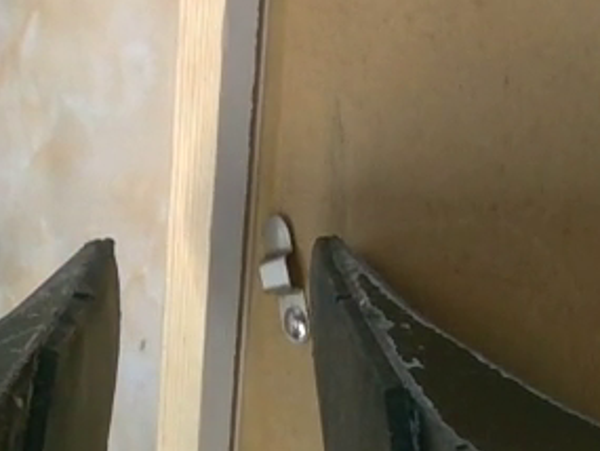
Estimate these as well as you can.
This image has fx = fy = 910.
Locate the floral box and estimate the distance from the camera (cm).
No floral box in view

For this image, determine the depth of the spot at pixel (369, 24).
14.2 cm

